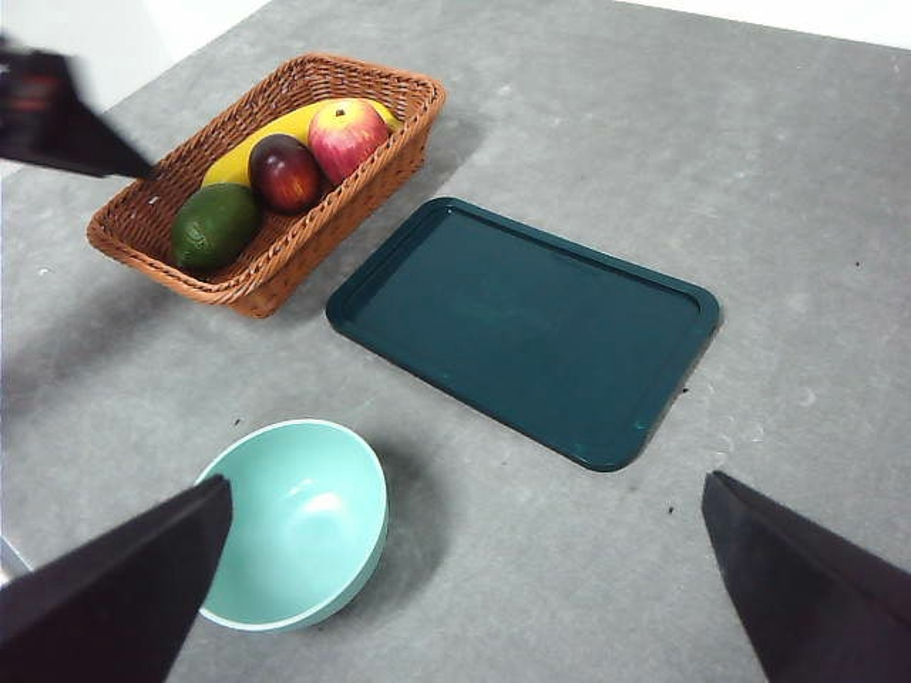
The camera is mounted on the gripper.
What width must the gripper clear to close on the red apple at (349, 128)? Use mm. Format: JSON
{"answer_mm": 62}

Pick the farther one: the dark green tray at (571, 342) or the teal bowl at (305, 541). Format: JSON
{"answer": "dark green tray"}

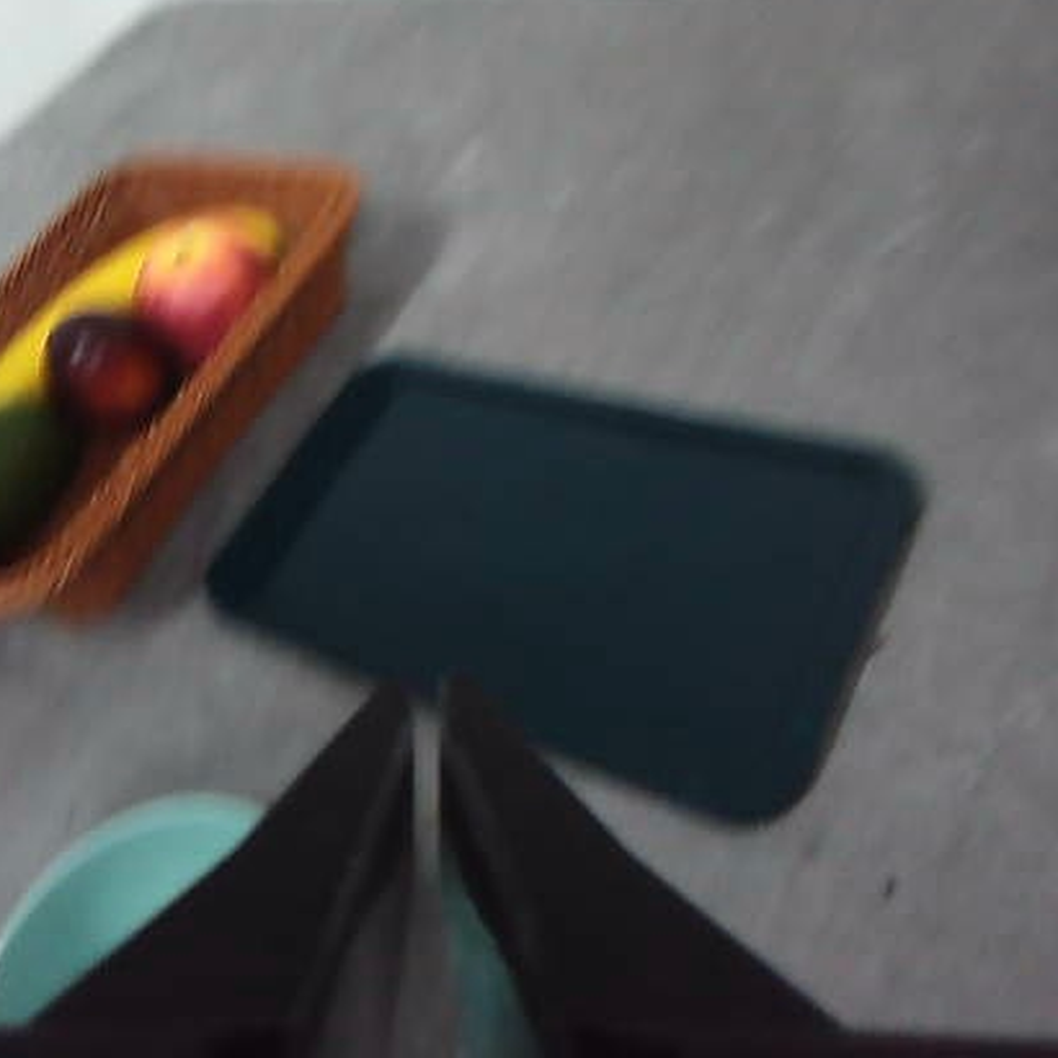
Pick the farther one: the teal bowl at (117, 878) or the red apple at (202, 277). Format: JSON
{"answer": "red apple"}

